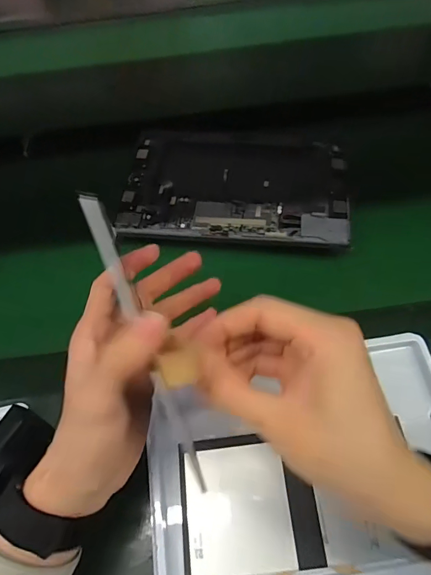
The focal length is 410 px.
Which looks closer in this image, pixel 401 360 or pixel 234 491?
pixel 234 491

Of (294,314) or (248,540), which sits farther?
(248,540)

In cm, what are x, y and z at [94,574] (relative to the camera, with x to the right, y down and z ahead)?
(-9.0, 21.2, 30.0)

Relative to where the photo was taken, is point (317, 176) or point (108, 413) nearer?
point (108, 413)

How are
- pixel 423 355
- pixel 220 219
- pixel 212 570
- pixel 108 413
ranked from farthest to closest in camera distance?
pixel 220 219
pixel 423 355
pixel 212 570
pixel 108 413

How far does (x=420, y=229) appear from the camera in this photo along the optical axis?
510mm

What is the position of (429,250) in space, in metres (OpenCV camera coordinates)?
(0.255, -0.044, 0.484)

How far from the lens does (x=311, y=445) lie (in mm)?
197

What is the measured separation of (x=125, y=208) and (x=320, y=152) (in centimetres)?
23.8

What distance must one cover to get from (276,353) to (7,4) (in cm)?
107.3

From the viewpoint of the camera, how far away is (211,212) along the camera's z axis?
442 millimetres

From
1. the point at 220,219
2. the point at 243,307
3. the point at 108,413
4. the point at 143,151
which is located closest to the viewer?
the point at 108,413

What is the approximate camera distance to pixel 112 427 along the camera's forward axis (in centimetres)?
22.2

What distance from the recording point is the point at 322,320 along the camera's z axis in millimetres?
211

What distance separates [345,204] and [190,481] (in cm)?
30.5

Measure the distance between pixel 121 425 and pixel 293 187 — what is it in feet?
1.064

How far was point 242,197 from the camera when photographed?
45.1cm

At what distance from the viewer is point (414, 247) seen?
49.1 cm

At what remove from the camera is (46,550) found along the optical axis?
223 millimetres

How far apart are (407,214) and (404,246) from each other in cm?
6.0

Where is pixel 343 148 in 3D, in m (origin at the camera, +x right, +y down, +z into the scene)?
(0.151, -0.163, 0.476)

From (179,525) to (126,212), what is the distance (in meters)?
0.310

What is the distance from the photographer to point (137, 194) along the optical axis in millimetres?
466
